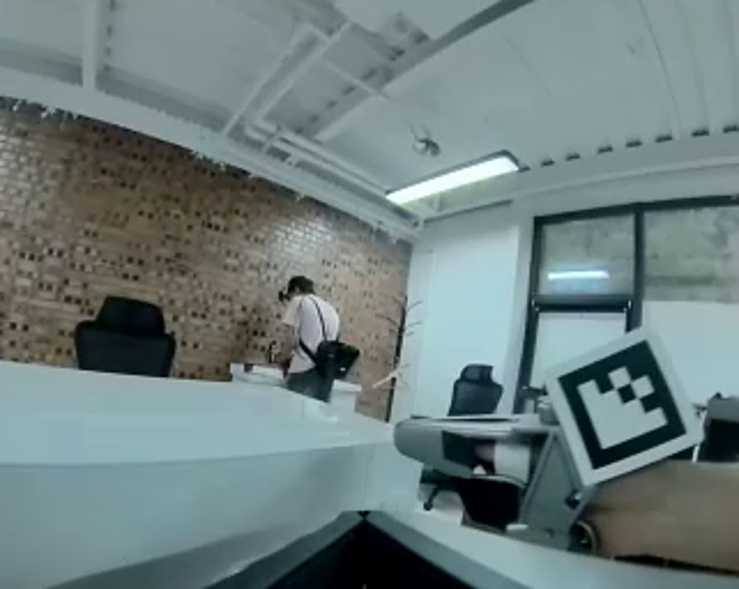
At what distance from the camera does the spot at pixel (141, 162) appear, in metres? 2.40 m
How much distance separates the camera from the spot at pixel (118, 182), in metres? 2.29 m
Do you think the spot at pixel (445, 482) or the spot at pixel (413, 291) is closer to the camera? the spot at pixel (445, 482)
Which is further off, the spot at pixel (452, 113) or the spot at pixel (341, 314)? the spot at pixel (341, 314)
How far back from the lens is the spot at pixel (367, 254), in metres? 3.73 m
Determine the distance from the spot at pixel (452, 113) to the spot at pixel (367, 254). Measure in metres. 1.67 m
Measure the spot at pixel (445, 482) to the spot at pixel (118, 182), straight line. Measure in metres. 3.47 m
